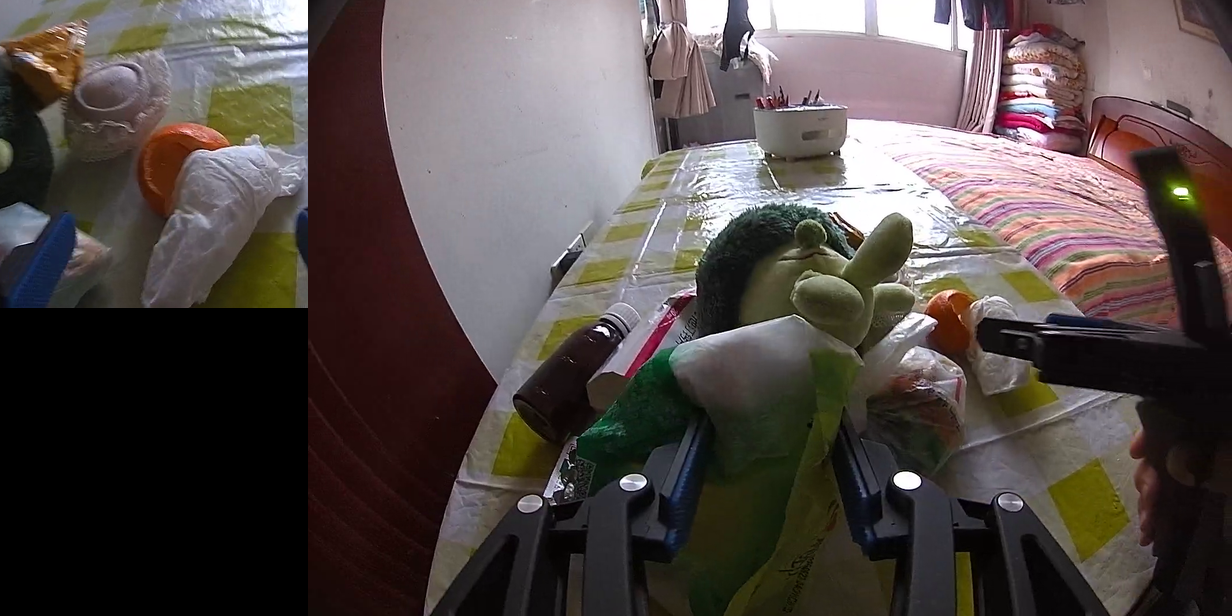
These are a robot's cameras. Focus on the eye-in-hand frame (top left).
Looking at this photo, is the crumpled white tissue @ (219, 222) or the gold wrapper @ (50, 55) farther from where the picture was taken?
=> gold wrapper
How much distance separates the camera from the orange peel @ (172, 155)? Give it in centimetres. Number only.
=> 15.3
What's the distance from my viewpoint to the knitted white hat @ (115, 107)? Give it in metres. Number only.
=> 0.185
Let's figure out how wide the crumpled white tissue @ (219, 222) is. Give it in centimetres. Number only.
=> 3.8
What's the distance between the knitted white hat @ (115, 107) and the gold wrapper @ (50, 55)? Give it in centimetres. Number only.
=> 5.0
